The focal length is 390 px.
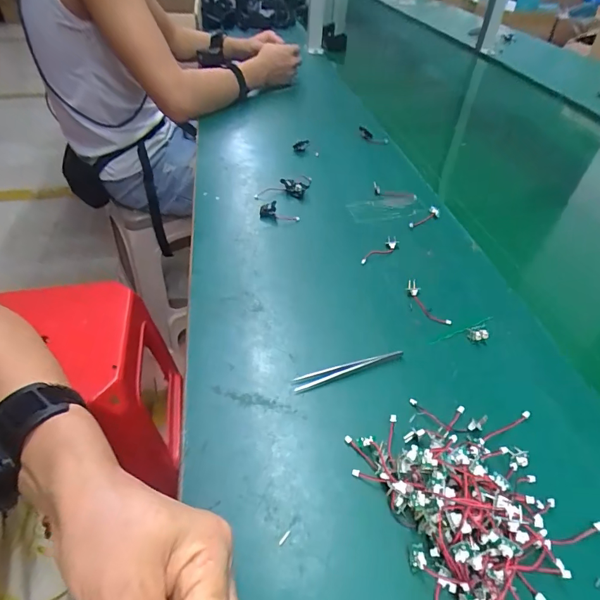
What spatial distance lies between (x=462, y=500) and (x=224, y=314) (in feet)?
0.862

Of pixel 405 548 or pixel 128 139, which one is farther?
pixel 128 139

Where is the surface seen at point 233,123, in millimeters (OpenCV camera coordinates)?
(-144, -384, 859)

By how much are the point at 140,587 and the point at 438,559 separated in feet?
0.569

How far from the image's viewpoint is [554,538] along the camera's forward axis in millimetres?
262

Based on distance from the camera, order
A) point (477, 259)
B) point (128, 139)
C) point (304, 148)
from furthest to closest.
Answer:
point (128, 139)
point (304, 148)
point (477, 259)

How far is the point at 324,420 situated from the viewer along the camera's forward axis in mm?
314

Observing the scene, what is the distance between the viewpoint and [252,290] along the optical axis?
16.82 inches

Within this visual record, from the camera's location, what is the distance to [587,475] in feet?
0.944

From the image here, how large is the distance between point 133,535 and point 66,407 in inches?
4.25

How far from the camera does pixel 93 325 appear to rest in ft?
2.625

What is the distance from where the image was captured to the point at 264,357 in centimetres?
35.9

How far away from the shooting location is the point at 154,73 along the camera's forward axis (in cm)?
80.7

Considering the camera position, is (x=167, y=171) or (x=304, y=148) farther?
(x=167, y=171)

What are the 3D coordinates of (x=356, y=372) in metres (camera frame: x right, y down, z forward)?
(0.050, 0.064, 0.350)

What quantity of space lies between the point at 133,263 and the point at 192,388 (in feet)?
3.301

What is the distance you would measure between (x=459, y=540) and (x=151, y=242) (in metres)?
1.118

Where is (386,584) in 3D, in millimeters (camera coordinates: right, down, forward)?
(52, 173, 239)

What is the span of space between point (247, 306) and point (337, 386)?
128 mm

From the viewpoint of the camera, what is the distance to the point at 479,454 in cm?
29.1

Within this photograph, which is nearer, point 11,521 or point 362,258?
point 11,521

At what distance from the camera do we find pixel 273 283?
0.440 m

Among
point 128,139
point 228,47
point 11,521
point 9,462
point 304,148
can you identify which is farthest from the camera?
point 228,47
